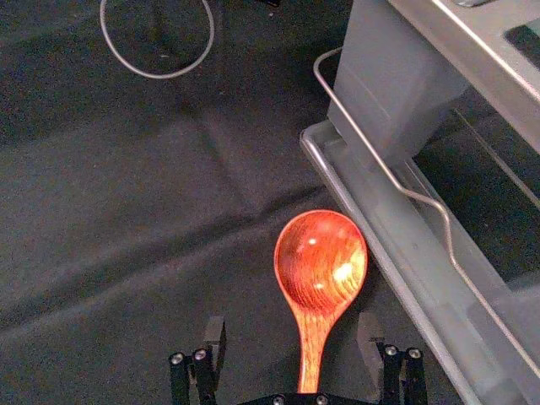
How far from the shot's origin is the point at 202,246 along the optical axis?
0.805 feet

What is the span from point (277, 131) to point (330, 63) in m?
0.089

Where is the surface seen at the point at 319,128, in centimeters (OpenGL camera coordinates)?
(4.0, 6.0, -26.6)

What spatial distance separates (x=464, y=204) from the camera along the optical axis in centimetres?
26.4

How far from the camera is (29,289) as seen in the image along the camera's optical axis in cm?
23.0

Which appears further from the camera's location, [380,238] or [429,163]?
[429,163]

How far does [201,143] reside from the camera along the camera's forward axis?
0.282m

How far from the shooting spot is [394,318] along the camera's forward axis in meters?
0.222

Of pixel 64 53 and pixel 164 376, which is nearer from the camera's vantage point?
pixel 164 376

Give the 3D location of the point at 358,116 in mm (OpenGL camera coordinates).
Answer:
(54, 52, -201)

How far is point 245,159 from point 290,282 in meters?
0.110

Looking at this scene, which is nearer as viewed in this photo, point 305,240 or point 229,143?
point 305,240

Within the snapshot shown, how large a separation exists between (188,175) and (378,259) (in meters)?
0.158

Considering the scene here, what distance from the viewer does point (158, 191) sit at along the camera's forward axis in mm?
263

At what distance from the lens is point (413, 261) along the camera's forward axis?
23.1 cm

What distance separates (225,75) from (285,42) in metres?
0.074

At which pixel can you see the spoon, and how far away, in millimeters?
(320, 261), 230 millimeters

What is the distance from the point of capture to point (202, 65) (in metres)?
0.318
